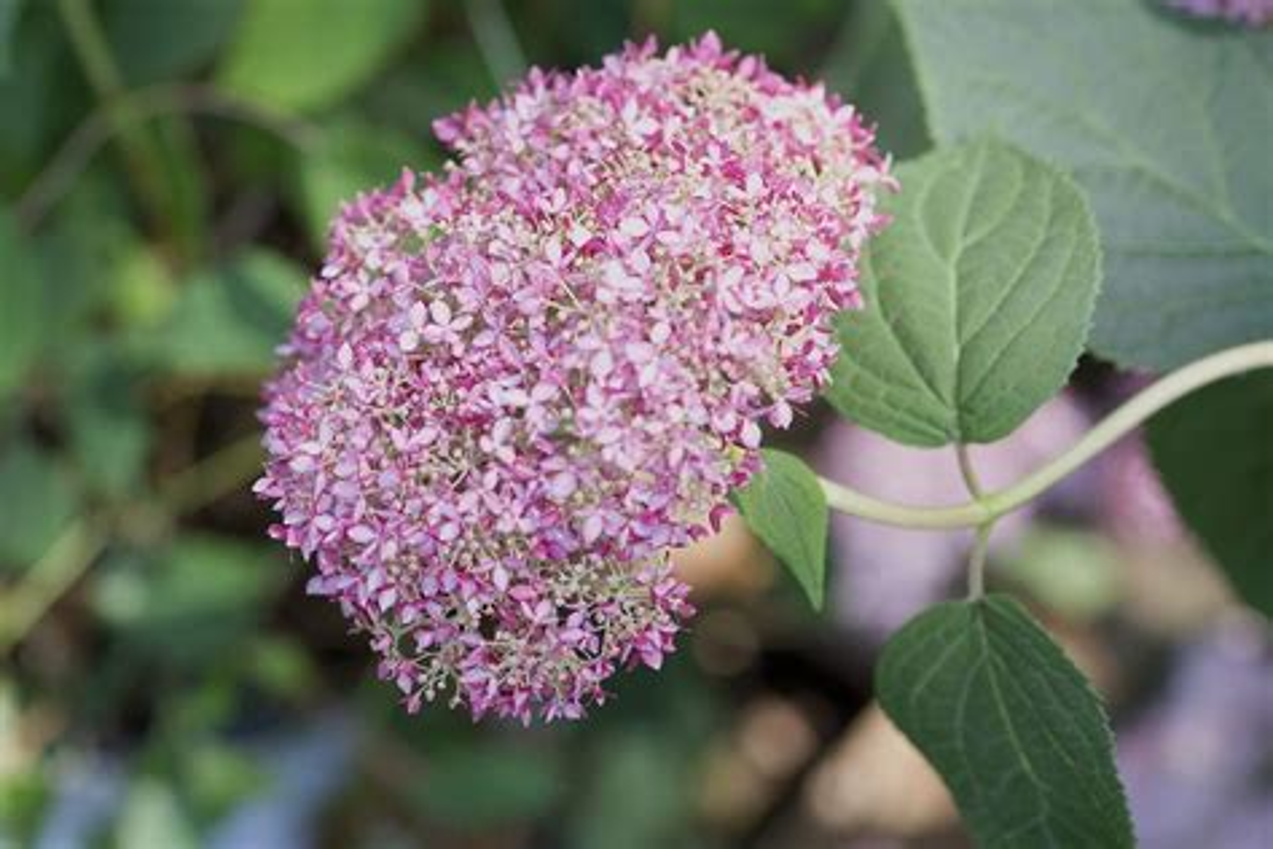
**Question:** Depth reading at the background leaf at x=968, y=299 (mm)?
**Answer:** 470 millimetres

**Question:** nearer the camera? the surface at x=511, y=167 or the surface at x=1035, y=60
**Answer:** the surface at x=511, y=167

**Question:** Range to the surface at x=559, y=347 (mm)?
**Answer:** 412 millimetres

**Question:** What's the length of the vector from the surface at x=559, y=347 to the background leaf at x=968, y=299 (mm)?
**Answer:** 91 millimetres

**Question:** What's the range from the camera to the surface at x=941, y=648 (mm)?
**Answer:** 472 millimetres

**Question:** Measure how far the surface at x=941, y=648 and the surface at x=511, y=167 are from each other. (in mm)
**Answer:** 113 millimetres

